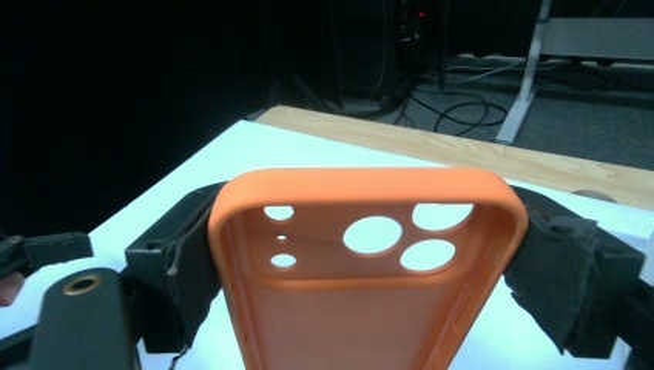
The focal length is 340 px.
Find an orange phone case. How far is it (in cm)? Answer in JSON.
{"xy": [337, 307], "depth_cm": 9.9}
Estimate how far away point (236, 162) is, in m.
0.528
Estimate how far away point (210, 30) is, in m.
1.195
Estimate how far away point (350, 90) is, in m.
1.790
